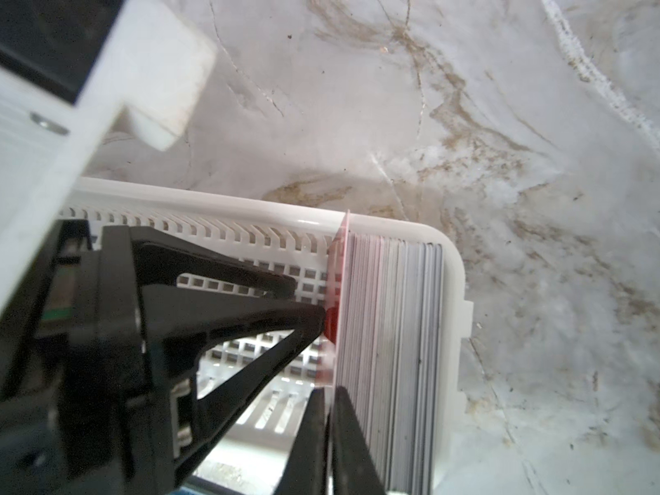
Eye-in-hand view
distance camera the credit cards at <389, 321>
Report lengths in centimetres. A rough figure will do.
Around 10 centimetres.
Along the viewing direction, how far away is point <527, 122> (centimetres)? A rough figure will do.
Maybe 17 centimetres.
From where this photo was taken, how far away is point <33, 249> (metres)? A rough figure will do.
About 0.06 metres from the camera.
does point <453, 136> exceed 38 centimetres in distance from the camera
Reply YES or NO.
NO.
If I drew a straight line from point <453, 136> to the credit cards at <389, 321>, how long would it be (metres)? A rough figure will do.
~0.12 metres
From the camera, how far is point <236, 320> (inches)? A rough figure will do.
It's 4 inches away.
